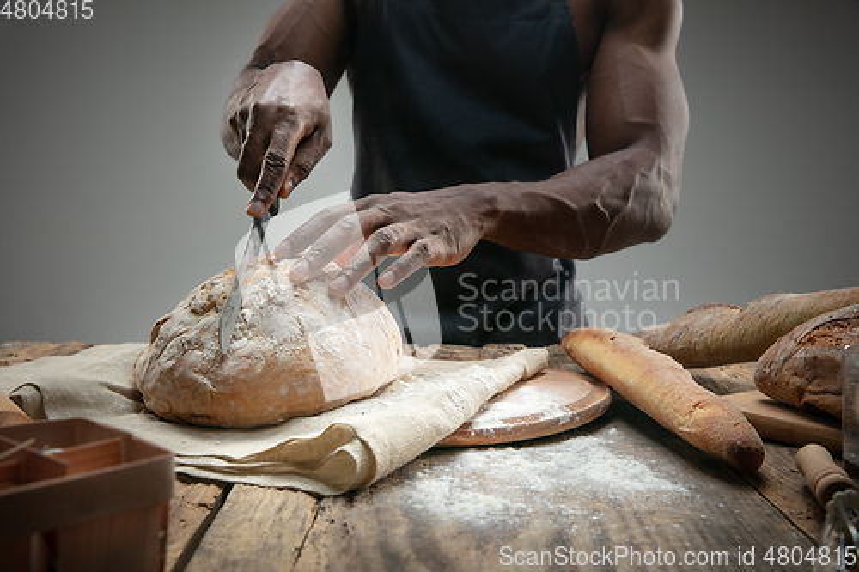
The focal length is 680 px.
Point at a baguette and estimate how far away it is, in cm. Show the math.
Position in the image: (667, 394)
Edge pixels: (571, 330), (761, 459)
Span in pixels = √((761 - 571)² + (459 - 330)²) = 230 px
Physical span ≈ 20.0 cm
Distance from the camera = focal length × physical span / span in pixels = 680 × 20.0 / 230 = 59.1 cm
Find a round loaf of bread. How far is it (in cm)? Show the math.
Position in the image: (268, 352)
Edge pixels: (134, 373), (399, 332)
Span in pixels = √((399 - 134)² + (373 - 332)²) = 268 px
Physical span ≈ 23.6 cm
Distance from the camera = focal length × physical span / span in pixels = 680 × 23.6 / 268 = 59.9 cm
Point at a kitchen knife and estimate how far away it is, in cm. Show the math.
Position in the image: (243, 275)
Edge pixels: (220, 351), (275, 198)
Span in pixels = √((275 - 220)² + (351 - 198)²) = 163 px
Physical span ≈ 15.0 cm
Distance from the camera = focal length × physical span / span in pixels = 680 × 15.0 / 163 = 62.6 cm
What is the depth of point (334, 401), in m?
0.60
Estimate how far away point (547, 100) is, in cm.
94.9
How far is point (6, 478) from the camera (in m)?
0.34
